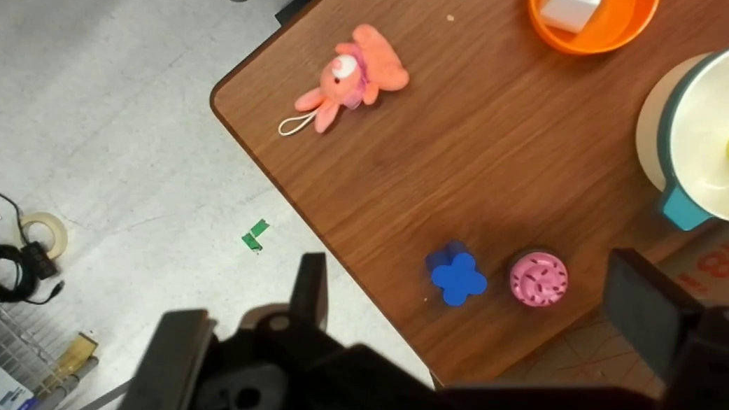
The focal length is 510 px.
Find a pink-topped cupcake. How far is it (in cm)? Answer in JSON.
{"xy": [539, 275], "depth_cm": 38.5}
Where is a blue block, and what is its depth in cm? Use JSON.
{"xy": [455, 275], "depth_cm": 39.1}
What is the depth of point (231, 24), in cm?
108.1
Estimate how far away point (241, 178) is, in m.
1.146
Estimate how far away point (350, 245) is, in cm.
42.8
